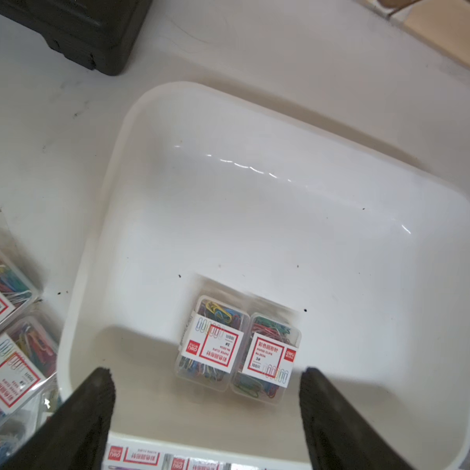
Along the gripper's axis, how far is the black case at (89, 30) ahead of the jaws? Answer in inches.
7.6 in.

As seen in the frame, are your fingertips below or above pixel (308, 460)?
Above.

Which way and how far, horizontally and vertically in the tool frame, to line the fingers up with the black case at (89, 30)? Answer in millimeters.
Left: 94 mm / up: 130 mm.

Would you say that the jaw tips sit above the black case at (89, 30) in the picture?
No.

